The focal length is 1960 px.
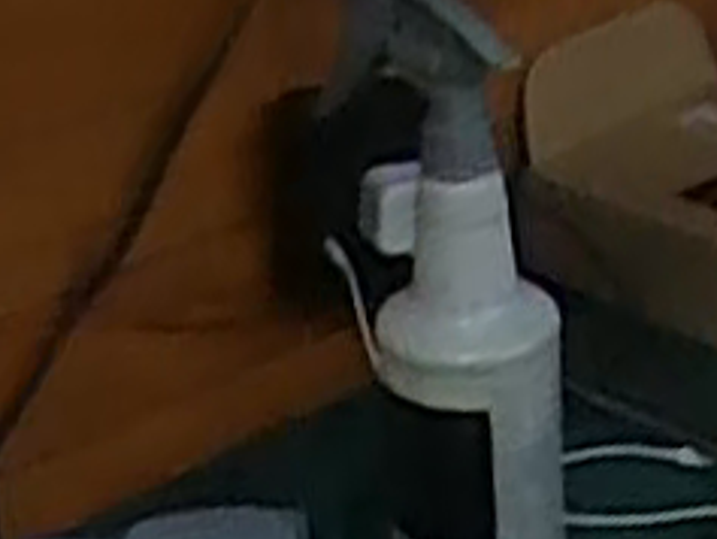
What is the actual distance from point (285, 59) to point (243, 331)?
148mm

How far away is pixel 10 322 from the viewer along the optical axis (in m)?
1.013

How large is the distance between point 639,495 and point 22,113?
37.6cm

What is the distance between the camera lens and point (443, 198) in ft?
2.680

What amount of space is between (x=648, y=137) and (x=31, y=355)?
1.450 ft

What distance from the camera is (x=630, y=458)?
1035 mm

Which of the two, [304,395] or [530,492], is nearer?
[530,492]

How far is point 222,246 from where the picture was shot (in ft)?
3.406

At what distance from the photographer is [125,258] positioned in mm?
1001

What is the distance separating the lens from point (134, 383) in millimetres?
1034

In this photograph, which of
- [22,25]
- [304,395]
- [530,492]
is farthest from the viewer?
[304,395]

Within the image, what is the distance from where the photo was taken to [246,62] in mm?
1017

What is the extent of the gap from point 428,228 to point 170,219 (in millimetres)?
224

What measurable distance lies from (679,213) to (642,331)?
0.302 feet

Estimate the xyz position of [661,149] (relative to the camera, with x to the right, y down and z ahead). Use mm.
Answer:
(197, -78, 1269)

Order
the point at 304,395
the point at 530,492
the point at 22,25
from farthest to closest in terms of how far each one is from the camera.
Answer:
1. the point at 304,395
2. the point at 22,25
3. the point at 530,492

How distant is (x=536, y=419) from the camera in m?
0.858

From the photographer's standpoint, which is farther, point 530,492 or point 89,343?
point 89,343

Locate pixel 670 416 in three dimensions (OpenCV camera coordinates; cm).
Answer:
(17.0, 8.0, 106.4)

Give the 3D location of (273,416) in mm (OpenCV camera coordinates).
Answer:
(-48, 83, 1110)

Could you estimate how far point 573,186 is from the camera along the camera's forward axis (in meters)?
1.227

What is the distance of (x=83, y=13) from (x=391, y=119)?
0.165 meters
